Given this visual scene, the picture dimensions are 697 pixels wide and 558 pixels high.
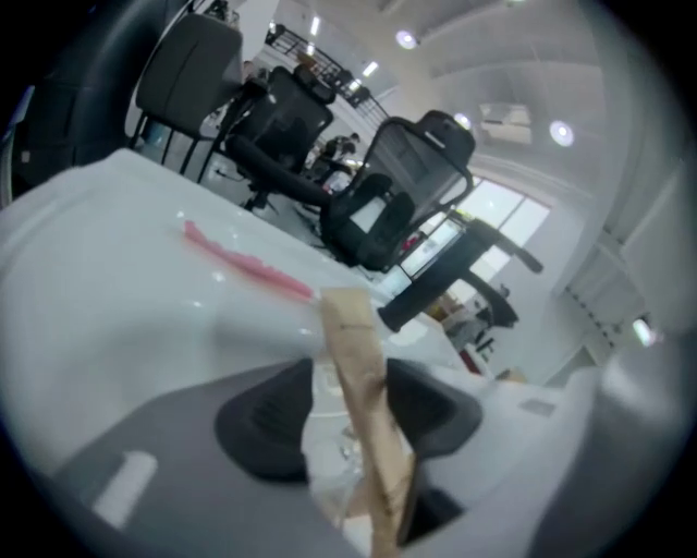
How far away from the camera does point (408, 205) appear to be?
0.703 metres

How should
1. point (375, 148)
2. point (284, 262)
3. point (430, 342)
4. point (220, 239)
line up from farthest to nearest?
1. point (375, 148)
2. point (430, 342)
3. point (284, 262)
4. point (220, 239)

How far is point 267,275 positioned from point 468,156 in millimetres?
893

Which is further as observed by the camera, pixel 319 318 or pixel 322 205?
pixel 322 205

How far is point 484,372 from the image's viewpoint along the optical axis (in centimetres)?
74.9

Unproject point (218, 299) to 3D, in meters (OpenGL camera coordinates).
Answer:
(-0.073, -0.011, -0.076)

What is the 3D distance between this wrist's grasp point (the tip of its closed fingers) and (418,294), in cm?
11.4

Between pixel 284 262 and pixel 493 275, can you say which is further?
pixel 493 275

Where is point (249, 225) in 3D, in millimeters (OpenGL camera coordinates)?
(-87, 47, -125)

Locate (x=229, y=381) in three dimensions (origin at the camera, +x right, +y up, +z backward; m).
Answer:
(-0.049, -0.042, -0.051)

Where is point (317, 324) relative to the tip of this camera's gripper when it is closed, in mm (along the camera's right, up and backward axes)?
(-32, 20, -7)

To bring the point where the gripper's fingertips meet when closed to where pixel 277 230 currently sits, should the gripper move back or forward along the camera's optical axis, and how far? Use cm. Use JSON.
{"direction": "forward", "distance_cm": 3.9}

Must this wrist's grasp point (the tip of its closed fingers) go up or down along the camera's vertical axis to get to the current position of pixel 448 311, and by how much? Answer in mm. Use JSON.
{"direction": "down", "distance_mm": 568}

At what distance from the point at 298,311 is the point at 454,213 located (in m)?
5.737

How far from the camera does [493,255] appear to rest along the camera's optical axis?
10.840 ft

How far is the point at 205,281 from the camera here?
0.075m

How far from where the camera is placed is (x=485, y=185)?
3.835 meters

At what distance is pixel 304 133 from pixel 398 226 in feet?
2.753

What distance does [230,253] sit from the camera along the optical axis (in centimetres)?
9.5

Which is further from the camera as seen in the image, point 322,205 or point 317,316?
point 322,205

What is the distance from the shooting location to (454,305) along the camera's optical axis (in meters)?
2.941

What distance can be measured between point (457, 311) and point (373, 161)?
3.118 metres

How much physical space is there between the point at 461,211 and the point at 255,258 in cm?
575.9

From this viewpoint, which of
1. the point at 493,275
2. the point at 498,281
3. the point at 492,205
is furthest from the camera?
the point at 492,205

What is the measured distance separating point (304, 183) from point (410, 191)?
0.470 meters

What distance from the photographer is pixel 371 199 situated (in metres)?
0.684

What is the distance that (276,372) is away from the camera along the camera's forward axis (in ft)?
0.219
